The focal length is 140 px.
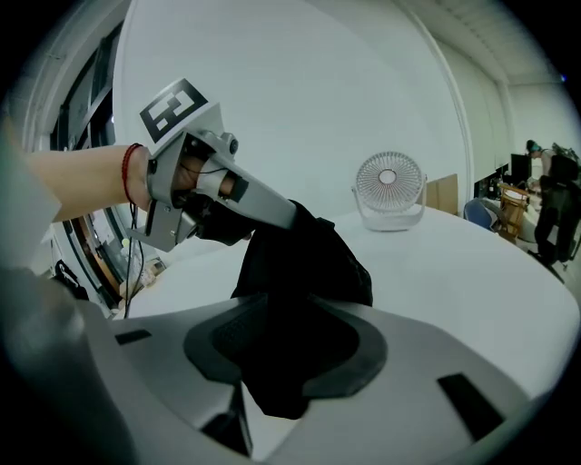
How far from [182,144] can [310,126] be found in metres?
0.577

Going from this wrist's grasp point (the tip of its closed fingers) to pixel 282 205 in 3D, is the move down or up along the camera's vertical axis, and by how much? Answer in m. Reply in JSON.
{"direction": "up", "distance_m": 0.075}

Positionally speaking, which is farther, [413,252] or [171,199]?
[413,252]

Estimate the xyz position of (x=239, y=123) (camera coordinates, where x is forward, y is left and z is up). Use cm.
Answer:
(46.1, 20.4, 44.2)

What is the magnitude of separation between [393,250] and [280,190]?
46.3 cm

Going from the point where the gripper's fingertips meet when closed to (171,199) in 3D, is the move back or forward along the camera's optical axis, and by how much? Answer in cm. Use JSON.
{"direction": "back", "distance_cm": 2.2}

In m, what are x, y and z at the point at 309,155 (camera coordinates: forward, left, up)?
(0.525, -0.084, 0.311)

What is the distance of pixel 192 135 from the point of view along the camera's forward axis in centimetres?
7.5

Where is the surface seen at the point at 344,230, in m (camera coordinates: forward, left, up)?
(0.371, -0.157, 0.001)

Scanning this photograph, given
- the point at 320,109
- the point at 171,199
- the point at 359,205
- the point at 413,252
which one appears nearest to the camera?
the point at 171,199

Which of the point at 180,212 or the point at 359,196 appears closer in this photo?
the point at 180,212

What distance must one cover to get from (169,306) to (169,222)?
37.6cm

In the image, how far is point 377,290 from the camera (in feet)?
0.563

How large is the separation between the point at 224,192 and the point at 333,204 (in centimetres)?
57.0

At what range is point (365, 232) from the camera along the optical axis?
32.3 cm

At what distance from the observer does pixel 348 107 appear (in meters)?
0.456

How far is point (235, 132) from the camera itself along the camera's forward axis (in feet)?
1.550

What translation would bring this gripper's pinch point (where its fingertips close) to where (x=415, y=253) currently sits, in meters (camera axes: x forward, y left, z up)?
(0.086, -0.233, 0.011)

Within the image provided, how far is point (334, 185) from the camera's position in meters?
0.573

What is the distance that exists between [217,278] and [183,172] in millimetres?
351

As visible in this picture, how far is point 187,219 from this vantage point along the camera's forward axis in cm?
10.7

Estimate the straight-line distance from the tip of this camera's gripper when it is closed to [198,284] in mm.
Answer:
384

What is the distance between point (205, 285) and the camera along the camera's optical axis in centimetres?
34.0

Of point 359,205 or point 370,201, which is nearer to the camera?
point 370,201

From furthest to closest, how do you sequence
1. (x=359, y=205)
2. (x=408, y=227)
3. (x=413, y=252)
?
(x=359, y=205), (x=408, y=227), (x=413, y=252)

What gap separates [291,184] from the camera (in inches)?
22.04

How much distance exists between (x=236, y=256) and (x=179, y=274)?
11.81 inches
